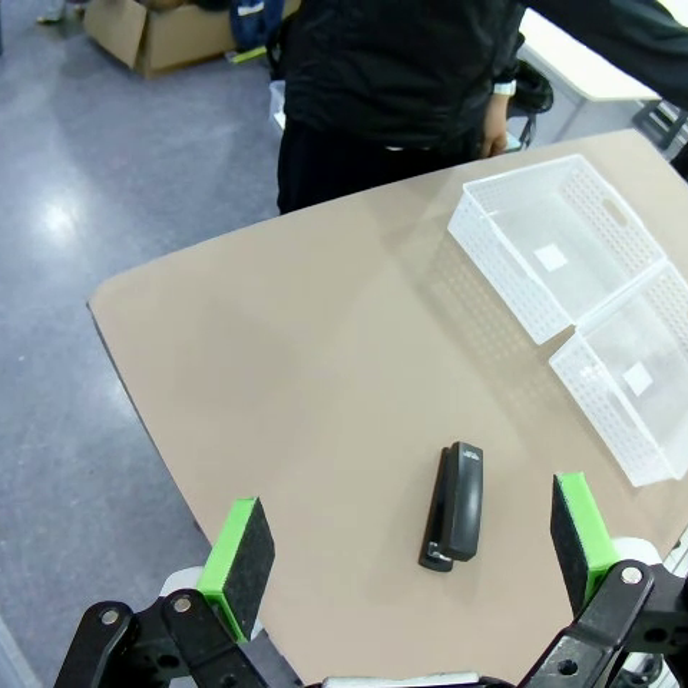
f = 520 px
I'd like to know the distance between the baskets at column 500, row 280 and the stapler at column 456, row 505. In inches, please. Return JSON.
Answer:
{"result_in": 11.8}
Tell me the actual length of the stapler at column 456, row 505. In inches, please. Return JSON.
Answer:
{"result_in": 4.8}
